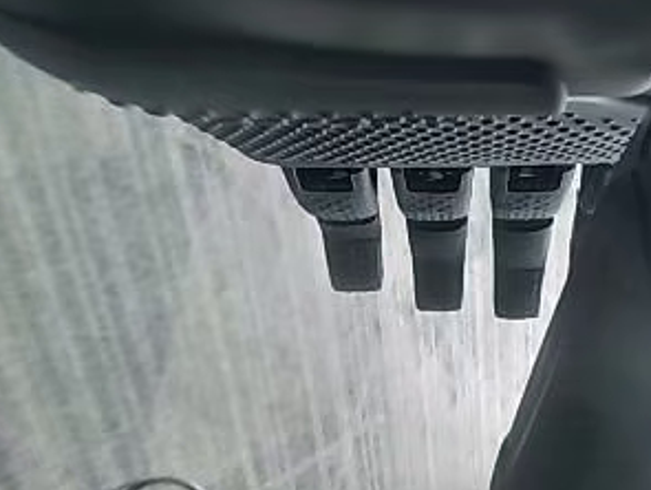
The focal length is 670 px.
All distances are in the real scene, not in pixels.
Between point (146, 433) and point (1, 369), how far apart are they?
5.94 inches

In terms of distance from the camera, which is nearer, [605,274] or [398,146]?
[605,274]

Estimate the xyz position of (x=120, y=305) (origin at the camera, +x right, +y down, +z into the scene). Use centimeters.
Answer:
(-18.4, 5.8, 68.6)

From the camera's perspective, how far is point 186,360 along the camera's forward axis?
73.4 cm

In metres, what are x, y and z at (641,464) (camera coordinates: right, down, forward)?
(0.030, 0.021, 0.059)

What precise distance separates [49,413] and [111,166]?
9.01 inches

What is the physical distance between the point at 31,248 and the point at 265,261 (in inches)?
8.58

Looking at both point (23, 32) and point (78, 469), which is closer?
point (23, 32)

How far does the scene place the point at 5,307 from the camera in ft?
2.08

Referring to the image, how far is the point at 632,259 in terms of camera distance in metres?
0.06

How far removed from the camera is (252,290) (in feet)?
2.50

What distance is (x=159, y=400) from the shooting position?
0.73m

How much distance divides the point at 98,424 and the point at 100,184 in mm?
229

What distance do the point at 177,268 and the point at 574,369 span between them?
667mm

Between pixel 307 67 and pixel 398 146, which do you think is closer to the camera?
pixel 307 67

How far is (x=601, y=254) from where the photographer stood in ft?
0.20

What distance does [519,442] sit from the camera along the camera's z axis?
0.07 metres

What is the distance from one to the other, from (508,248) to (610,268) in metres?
0.08

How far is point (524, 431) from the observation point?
0.231 feet

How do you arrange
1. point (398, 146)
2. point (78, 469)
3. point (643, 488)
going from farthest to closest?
point (78, 469)
point (398, 146)
point (643, 488)

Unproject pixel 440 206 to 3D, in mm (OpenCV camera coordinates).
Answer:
(26, -9, 153)

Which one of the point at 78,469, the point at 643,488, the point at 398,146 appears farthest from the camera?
the point at 78,469

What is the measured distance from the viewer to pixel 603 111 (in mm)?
74
